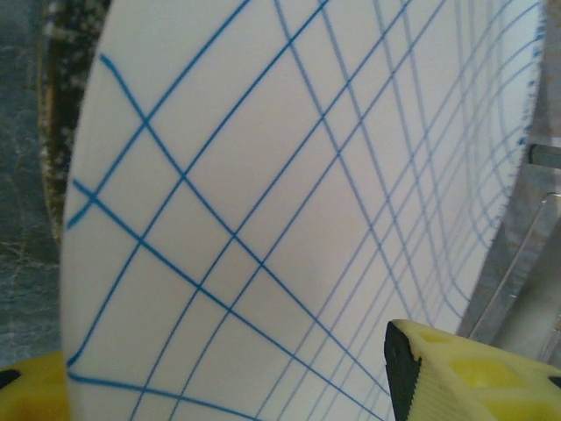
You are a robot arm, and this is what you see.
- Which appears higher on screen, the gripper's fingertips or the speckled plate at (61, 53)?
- The speckled plate at (61, 53)
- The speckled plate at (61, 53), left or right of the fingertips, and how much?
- Left 1.7 in
